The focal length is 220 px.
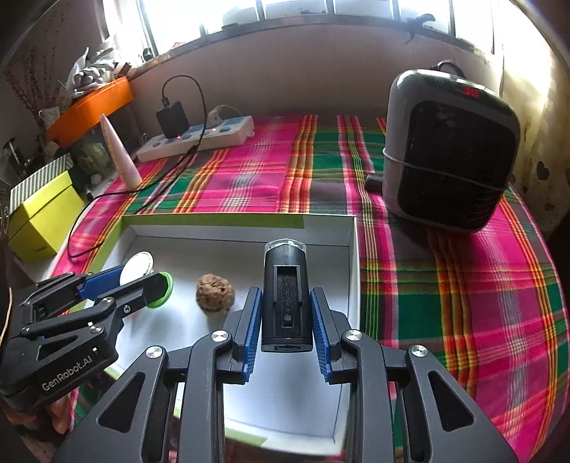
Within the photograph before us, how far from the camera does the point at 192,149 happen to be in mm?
308

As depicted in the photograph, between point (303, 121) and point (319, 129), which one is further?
point (303, 121)

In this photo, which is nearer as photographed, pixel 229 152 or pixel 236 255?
pixel 236 255

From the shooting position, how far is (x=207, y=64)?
35.0cm

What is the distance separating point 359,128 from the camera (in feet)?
1.056

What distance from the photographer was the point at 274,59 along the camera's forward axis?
337 millimetres

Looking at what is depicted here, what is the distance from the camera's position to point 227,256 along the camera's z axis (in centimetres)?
18.4

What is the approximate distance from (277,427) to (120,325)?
0.109 meters

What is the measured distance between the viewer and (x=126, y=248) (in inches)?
8.16

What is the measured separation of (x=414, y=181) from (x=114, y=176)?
1.881 feet

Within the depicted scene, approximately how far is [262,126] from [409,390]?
1.364 ft

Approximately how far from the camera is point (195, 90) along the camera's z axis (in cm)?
39.6

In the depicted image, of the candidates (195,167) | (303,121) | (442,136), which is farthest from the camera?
(303,121)

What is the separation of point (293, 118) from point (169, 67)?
0.344 m

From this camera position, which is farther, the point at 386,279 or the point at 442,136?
the point at 386,279

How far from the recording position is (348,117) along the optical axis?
1.167 ft

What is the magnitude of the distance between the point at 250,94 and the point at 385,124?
0.940 feet

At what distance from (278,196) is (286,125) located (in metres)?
0.208

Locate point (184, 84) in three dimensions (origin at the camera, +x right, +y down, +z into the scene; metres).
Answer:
(-0.233, -0.366, 0.384)

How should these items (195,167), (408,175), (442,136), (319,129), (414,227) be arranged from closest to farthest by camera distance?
1. (442,136)
2. (408,175)
3. (414,227)
4. (195,167)
5. (319,129)

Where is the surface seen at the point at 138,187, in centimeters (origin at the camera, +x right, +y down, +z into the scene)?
(-24.9, -8.8, 30.9)

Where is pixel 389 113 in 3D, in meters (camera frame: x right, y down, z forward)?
(0.080, -0.095, 0.132)

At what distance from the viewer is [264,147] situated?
12.16 inches
